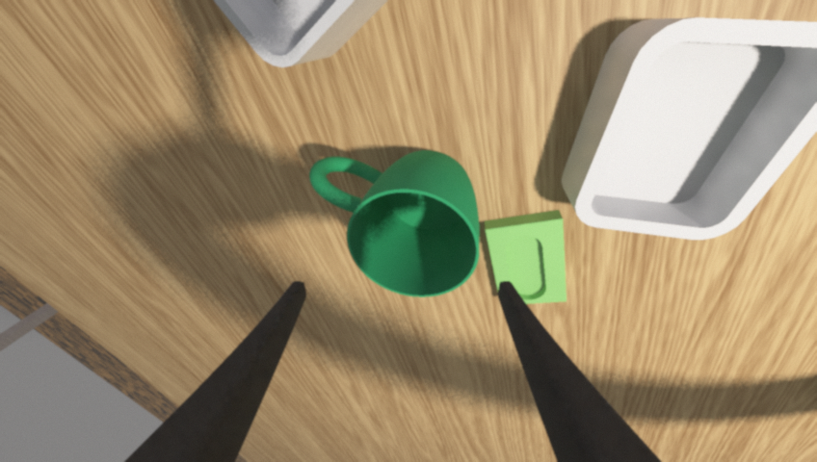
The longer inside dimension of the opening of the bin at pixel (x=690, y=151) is 87 mm.
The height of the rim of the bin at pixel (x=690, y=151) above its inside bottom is 28 mm.
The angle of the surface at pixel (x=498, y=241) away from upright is 90°.
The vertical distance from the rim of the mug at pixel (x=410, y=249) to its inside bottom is 68 mm.
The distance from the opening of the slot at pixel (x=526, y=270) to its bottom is 6 mm.
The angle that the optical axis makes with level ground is 54°.
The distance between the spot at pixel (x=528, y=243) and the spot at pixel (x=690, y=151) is 106 mm.
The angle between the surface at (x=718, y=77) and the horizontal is 0°.
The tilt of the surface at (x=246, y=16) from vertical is 1°.
